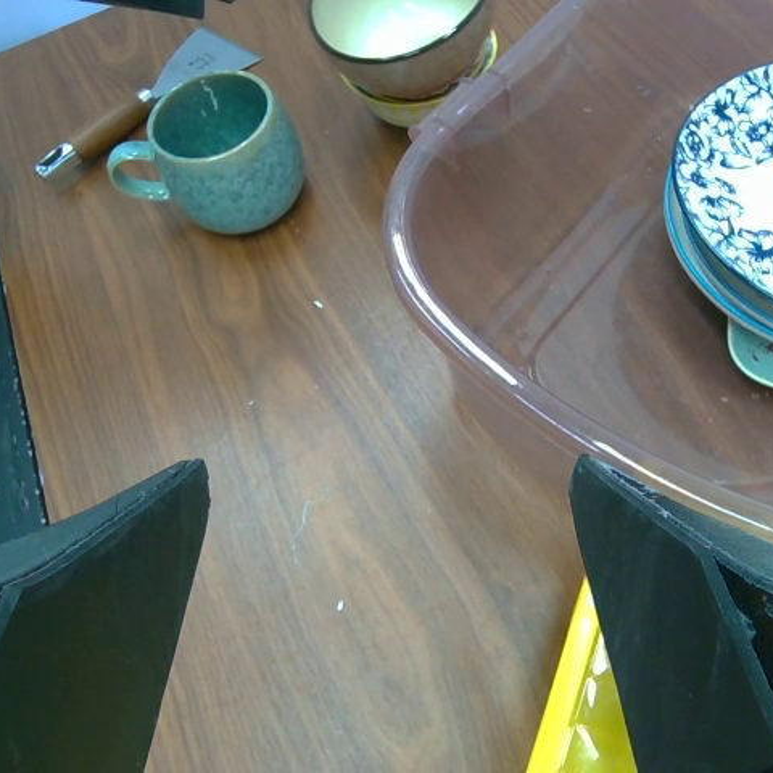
- the teal mug seen at x=231, y=157 how wide
Answer in a sentence.
- From the image, the width of the teal mug seen at x=231, y=157 is estimated at 4.6 inches.
- distance camera the teal mug seen at x=231, y=157
Answer in a sentence.
- Seen from the camera, the teal mug seen at x=231, y=157 lies at a depth of 16.8 inches.
- How far from the camera would you say the plastic bin seen at x=535, y=266 is? Answer in a sentence.
- The plastic bin seen at x=535, y=266 sits 18.1 inches from the camera.
